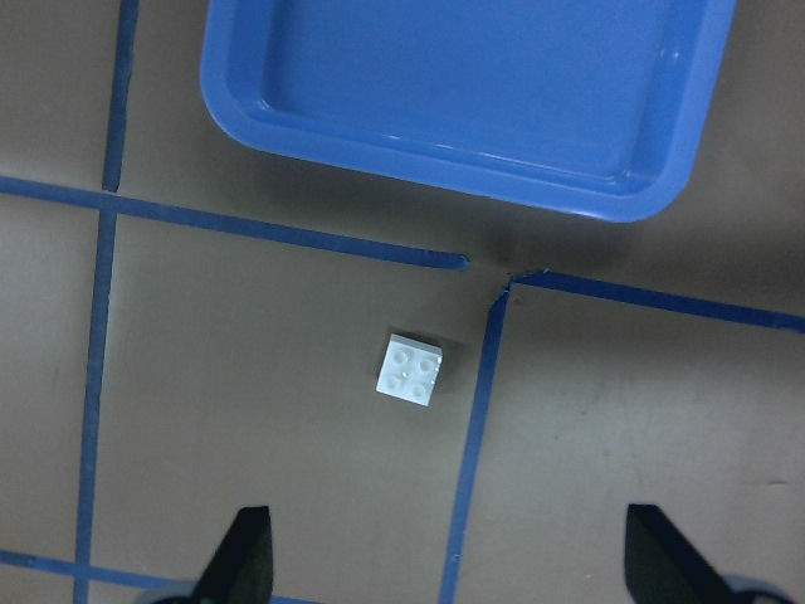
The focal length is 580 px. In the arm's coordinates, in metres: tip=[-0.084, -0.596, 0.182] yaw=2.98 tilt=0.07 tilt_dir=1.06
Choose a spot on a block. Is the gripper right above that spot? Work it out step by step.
Block: pixel (410, 371)
Going straight down, the gripper lands at: (434, 350)
Error right in the image: about -0.014 m
Error up in the image: about -0.012 m
Image right, in the arm's axes = (cos(yaw), sin(yaw)) = (cos(2.98), sin(2.98)) = (-0.987, 0.161)
Image up, in the arm's axes = (-sin(yaw), cos(yaw)) = (-0.161, -0.987)
Move = error right * image right + error up * image up = -0.014 * (-0.987, 0.161) + (-0.012) * (-0.161, -0.987) = (0.016, 0.010) m
Target = tip + move = (-0.084, -0.596) + (0.016, 0.010) = (-0.068, -0.586) m
Distance to move = sqrt(0.016^2 + 0.010^2) = 0.019 m
Lined up (within 0.02 m)? 0.019 < 0.02, so yes
